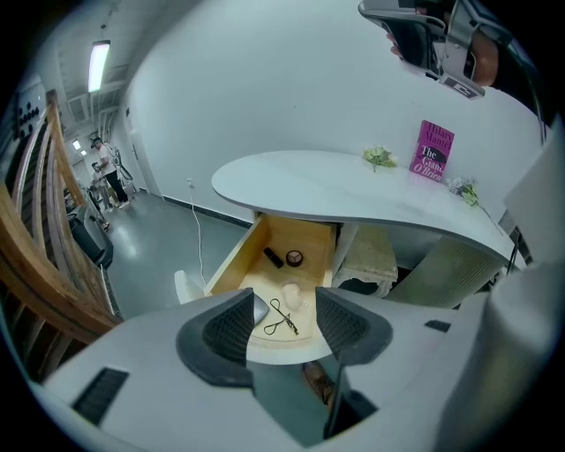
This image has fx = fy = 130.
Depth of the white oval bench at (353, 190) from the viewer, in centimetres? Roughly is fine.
Approximately 24 cm.
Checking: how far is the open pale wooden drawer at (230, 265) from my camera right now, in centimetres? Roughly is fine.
Looks like 27 cm.
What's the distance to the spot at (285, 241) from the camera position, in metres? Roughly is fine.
Roughly 0.45 m from the viewpoint.
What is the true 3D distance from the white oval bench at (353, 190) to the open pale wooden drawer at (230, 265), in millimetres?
About 300 mm apart.
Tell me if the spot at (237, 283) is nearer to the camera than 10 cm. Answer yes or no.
No.
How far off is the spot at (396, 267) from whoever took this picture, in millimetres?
That's 452 mm.
